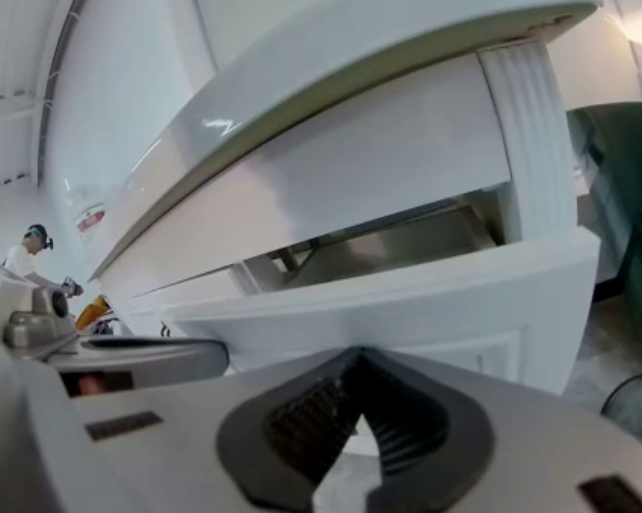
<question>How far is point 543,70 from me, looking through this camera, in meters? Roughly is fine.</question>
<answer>0.07 m.</answer>
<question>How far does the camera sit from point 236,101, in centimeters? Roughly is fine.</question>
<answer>13 cm.</answer>
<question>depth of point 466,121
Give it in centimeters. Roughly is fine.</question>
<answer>11 cm.</answer>
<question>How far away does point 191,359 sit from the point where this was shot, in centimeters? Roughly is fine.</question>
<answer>12 cm.</answer>
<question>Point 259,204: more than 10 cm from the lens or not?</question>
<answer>Yes.</answer>
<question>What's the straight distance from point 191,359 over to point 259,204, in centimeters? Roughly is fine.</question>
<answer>13 cm.</answer>
